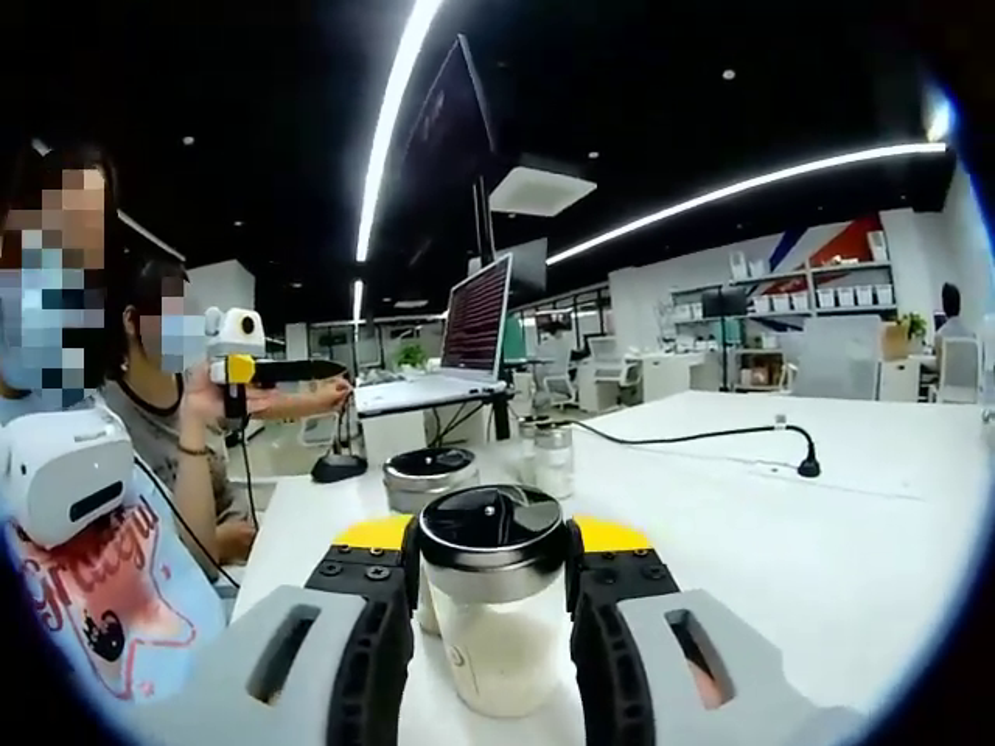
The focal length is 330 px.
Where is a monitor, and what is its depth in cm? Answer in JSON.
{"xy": [478, 302], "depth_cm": 70.0}
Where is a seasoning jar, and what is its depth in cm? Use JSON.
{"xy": [492, 543], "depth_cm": 9.5}
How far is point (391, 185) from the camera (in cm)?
279.1
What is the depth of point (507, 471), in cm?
48.3
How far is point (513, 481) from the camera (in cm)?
44.6
